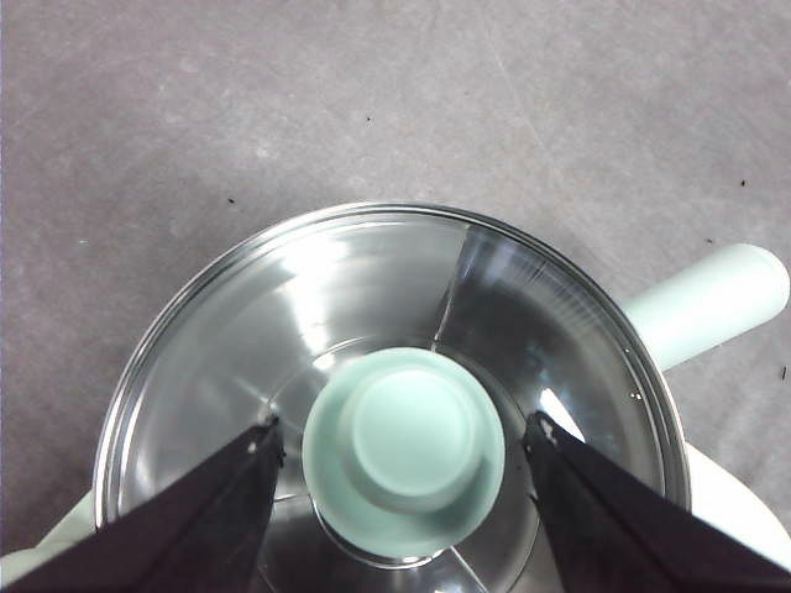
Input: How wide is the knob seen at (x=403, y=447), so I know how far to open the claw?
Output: 49 millimeters
